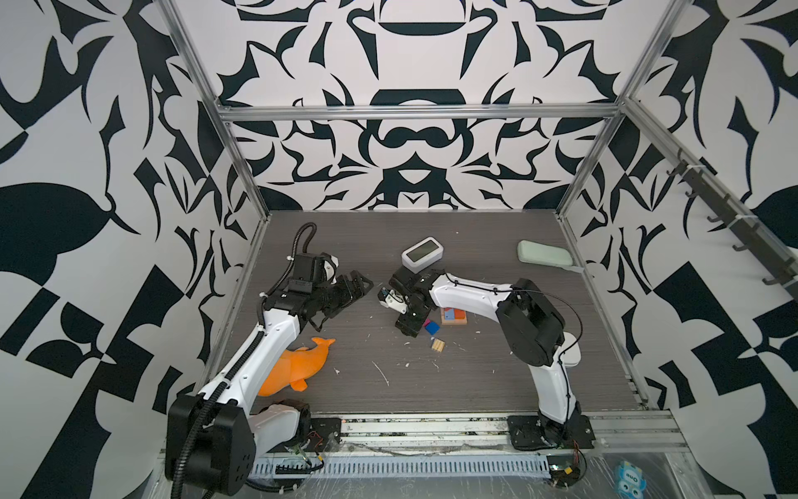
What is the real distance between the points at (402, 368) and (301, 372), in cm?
26.5
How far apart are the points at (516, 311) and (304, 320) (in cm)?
38.5
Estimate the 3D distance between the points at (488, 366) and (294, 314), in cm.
56.4
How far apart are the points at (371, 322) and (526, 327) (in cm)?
52.6
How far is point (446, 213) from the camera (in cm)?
127.0
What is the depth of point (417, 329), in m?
0.833
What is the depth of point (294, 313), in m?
0.559
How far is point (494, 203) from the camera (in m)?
1.259
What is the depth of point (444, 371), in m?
0.853
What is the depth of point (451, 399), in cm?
80.8
